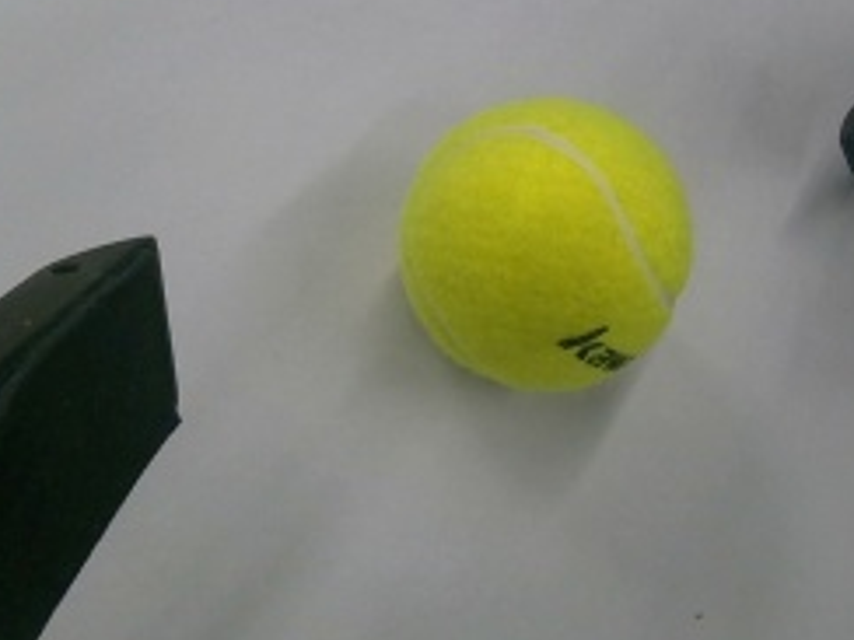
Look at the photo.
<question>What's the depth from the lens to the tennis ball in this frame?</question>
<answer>146mm</answer>
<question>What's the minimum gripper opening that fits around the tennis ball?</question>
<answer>60mm</answer>
